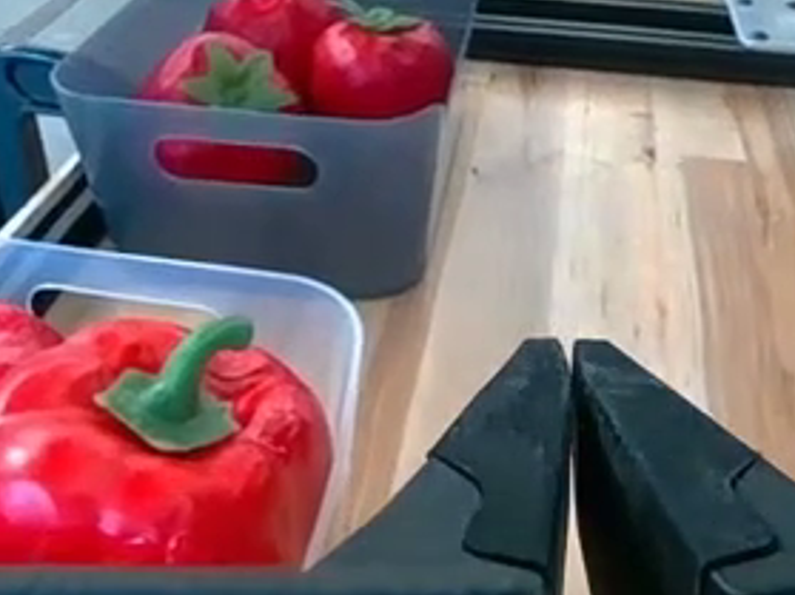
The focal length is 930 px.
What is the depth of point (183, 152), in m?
0.31
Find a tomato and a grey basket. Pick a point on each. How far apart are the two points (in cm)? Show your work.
Tomato: at (380, 49), depth ≈ 39.2 cm
Grey basket: at (343, 232), depth ≈ 32.6 cm
Offset across the image ≈ 7.7 cm
Depth offset = 39.2 - 32.6 = 6.6 cm
Total distance = sqrt(offset across the image^2 + depth offset^2) = sqrt(7.7^2 + 6.6^2) = 10.1 cm
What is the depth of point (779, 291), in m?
0.37
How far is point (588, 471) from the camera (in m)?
0.09
